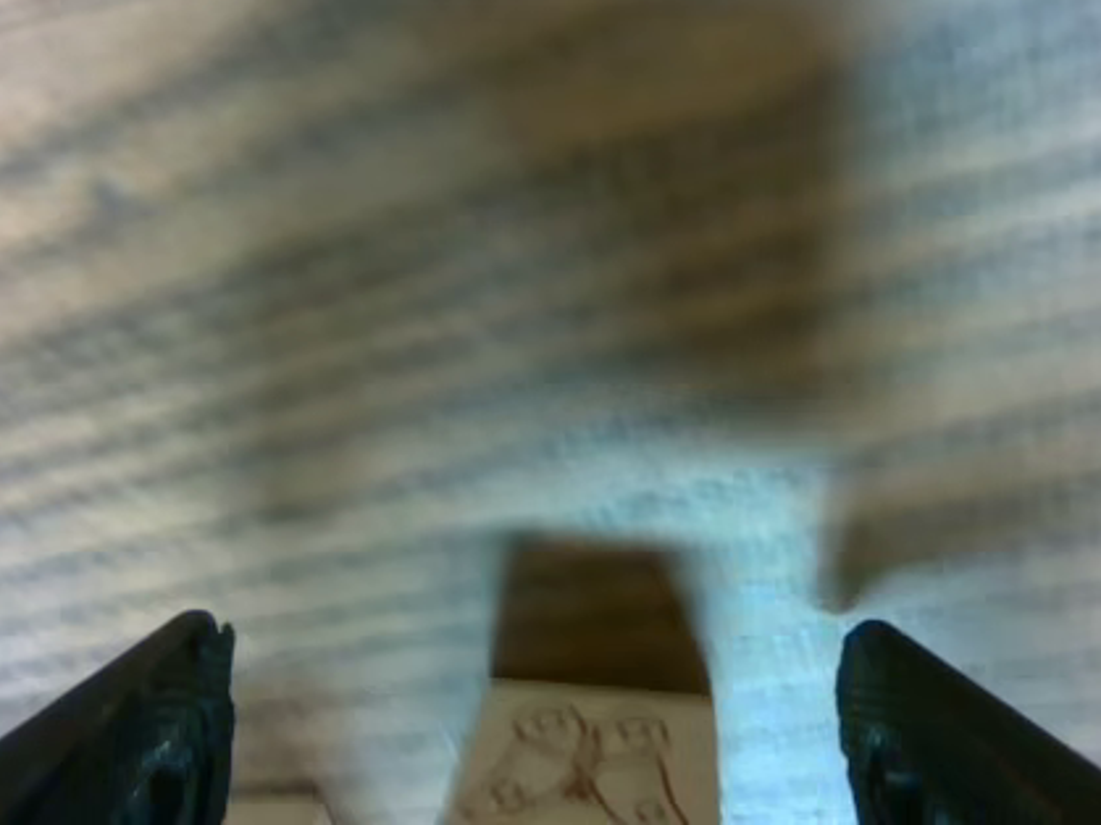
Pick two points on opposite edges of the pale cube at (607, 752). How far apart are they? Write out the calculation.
Physical span ≈ 2.9 cm
Edges: (469, 752), (713, 752)
Apparent span = 713 - 469 = 244 px
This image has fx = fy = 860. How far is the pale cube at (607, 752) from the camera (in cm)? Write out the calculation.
Distance = focal length × physical span / apparent span = 860 × 2.9 / 244 = 10.2 cm
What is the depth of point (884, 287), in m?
0.091
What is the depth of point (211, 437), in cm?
10.8
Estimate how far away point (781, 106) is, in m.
0.086
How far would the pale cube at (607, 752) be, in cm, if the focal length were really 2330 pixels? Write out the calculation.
Distance = focal length × physical span / apparent span = 2330 × 2.9 / 244 = 27.7 cm
